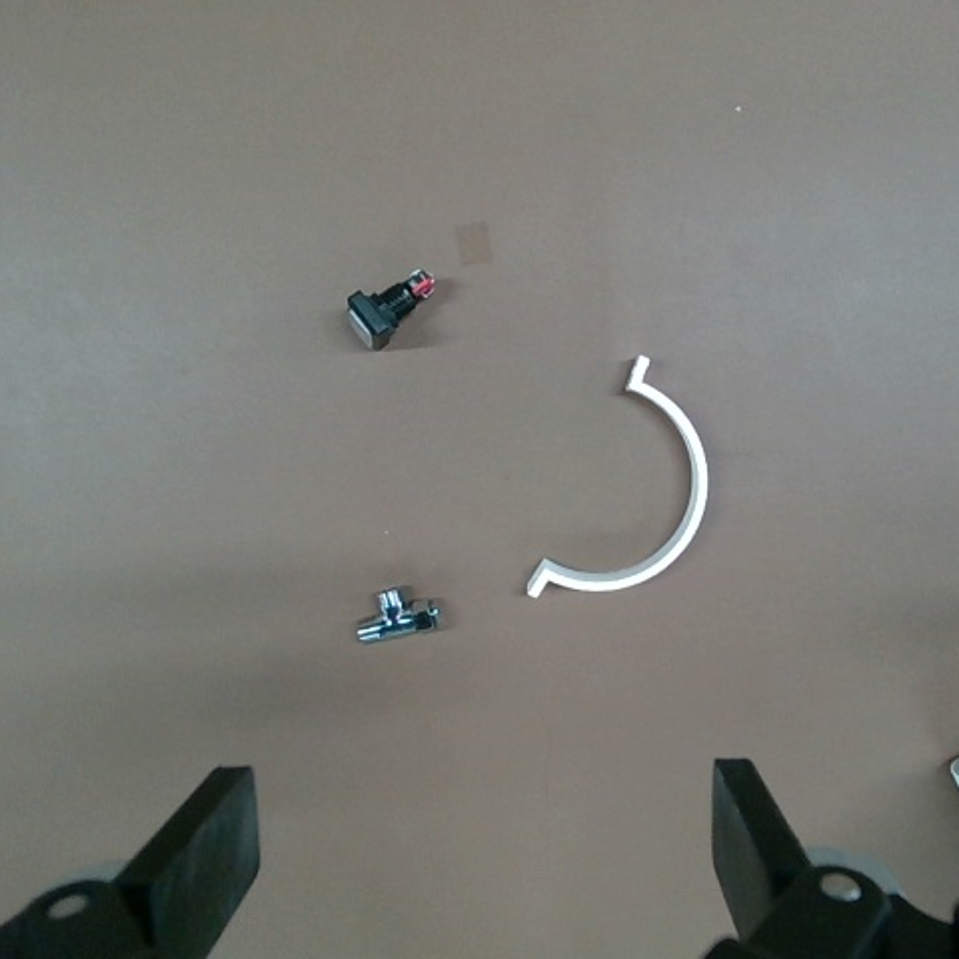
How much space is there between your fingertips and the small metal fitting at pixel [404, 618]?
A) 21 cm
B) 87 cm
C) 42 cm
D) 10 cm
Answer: C) 42 cm
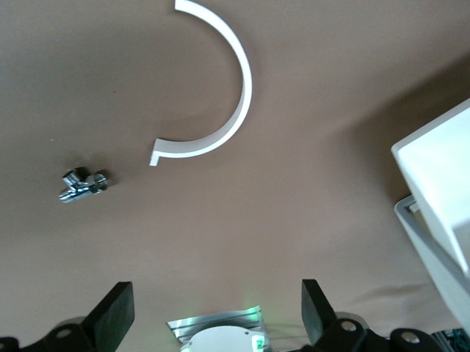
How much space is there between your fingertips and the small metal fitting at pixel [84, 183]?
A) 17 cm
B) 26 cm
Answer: B) 26 cm
